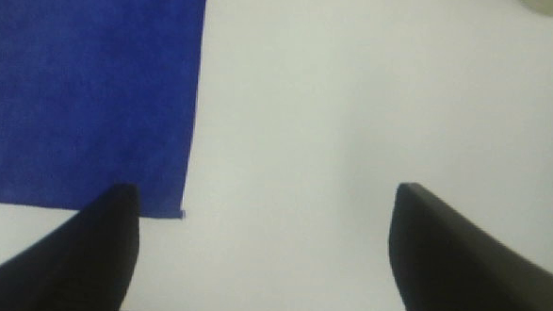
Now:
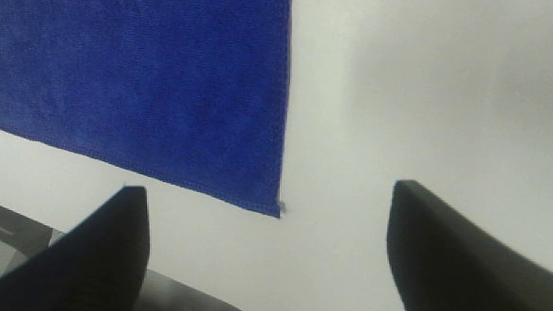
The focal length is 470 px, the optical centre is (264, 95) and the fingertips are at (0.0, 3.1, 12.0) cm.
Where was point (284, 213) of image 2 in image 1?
[185, 217]
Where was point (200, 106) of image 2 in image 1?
[128, 148]
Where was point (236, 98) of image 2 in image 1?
[156, 140]
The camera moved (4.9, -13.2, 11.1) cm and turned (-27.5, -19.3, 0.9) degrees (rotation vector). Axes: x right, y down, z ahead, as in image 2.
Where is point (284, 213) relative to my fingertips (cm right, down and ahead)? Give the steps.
Same point in image 1: (185, 217)
Lens distortion: small
With the camera's turn undone = (185, 217) rotated by (27.5, 19.3, -0.9) degrees = (348, -15)
Disparity in y = -15 - 213 = -228 px
Pixels from centre = -15 - 95 = -110 px
Depth = (focal length * move down - pixels from centre * move ahead) / disparity = (470 * (-13.2) - (-110) * 11.1) / (-228) = (-6204 - (-1221)) / (-228) = -4983 / (-228) = 21.9 cm
Right of the camera = (x - centre x) * depth / focal length = (284 - 264) * 21.9 / 470 = 0.9 cm
Down from the camera = (y - centre y) * depth / focal length = (213 - 95) * 21.9 / 470 = 5.5 cm
Offset = (right, down, depth) - fingertips = (0.9, 5.5, 21.9) - (0.0, 3.1, 12.0) = (0.9, 2.4, 9.9) cm
Between the fingers? no
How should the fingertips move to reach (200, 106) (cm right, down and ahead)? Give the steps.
Same point in image 1: (128, 148)
Lens distortion: small
With the camera's turn undone = (128, 148) rotated by (27.5, 19.3, -0.9) degrees = (289, -85)
Disparity in y = -85 - 106 = -191 px
Pixels from centre = -85 - 95 = -180 px
Depth = (focal length * move down - pixels from centre * move ahead) / disparity = (470 * (-13.2) - (-180) * 11.1) / (-191) = (-6204 - (-1998)) / (-191) = -4206 / (-191) = 22.0 cm
Right of the camera = (x - centre x) * depth / focal length = (200 - 264) * 22.0 / 470 = -3.0 cm
Down from the camera = (y - centre y) * depth / focal length = (106 - 95) * 22.0 / 470 = 0.5 cm
Offset = (right, down, depth) - fingertips = (-3.0, 0.5, 22.0) - (0.0, 3.1, 12.0) = (-3.0, -2.6, 10.0) cm
Between the fingers? no
